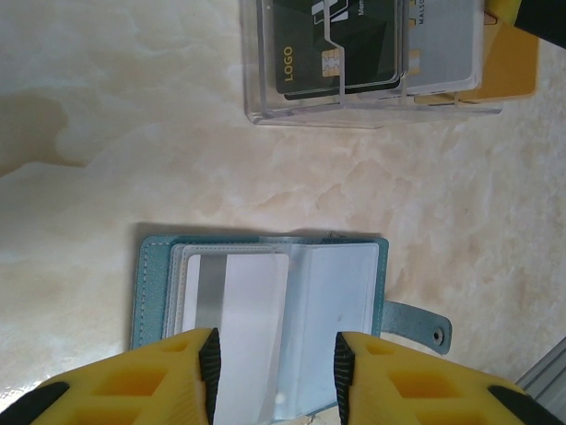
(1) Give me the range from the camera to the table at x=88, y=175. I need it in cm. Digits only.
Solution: 13.5
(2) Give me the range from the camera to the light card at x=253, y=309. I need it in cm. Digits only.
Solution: 17.2
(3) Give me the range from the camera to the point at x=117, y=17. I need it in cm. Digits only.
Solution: 13.7
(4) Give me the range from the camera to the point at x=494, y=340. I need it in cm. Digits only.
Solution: 36.3
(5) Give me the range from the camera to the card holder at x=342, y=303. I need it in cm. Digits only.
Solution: 21.1
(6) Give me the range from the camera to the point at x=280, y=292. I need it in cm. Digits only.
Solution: 18.1
